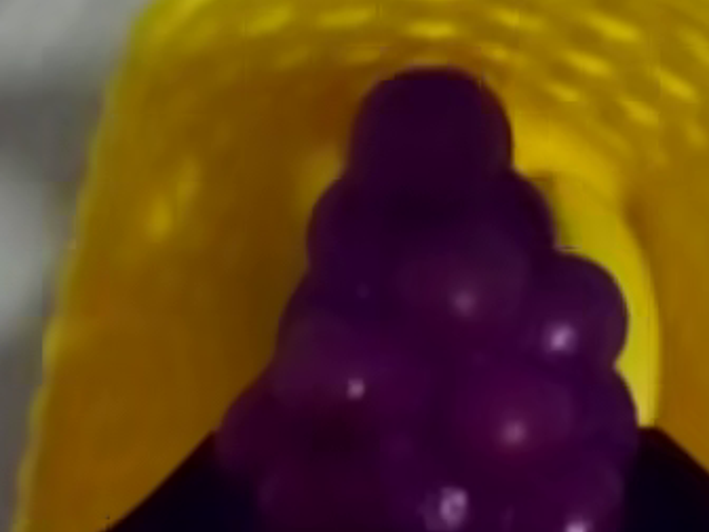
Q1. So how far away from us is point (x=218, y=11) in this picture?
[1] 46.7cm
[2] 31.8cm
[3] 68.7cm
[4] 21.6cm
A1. 4

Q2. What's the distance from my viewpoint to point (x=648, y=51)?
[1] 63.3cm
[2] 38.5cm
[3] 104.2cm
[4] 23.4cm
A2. 4

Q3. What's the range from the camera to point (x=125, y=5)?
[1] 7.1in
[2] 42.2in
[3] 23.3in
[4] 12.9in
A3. 4

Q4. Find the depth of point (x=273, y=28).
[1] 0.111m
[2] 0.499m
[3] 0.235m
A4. 3

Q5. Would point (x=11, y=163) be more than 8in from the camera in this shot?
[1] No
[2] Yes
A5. 2

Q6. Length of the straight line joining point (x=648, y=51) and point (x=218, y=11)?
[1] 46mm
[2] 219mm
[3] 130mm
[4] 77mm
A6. 3

